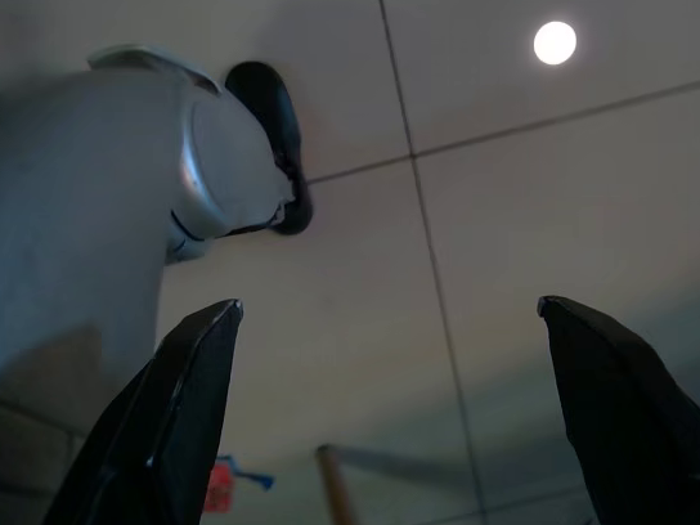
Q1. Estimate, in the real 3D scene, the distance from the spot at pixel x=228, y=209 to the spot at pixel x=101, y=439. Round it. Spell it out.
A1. sixteen centimetres

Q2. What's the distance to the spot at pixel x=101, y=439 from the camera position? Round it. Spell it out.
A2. seven centimetres

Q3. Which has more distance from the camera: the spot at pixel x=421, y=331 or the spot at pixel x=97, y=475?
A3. the spot at pixel x=421, y=331

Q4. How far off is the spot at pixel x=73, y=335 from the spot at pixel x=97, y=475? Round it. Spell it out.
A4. five centimetres

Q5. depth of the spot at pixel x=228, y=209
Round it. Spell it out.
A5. twenty-three centimetres

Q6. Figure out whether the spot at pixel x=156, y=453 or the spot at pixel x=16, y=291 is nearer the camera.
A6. the spot at pixel x=156, y=453

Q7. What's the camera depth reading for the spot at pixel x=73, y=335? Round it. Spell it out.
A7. eleven centimetres

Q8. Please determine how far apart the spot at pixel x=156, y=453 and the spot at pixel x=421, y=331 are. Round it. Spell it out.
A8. fifty-nine centimetres

